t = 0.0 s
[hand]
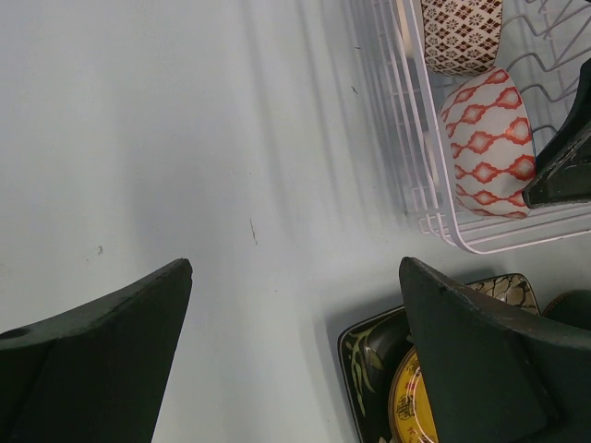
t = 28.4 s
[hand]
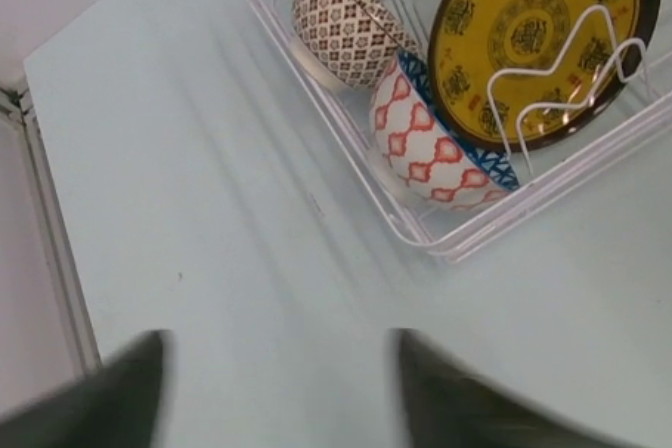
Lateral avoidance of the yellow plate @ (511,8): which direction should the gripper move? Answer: Left.
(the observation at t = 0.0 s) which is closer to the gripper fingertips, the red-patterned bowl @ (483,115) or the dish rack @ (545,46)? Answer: The red-patterned bowl.
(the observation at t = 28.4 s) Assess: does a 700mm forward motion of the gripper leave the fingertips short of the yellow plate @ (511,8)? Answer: No.
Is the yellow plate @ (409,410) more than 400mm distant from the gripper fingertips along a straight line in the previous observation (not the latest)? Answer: No.
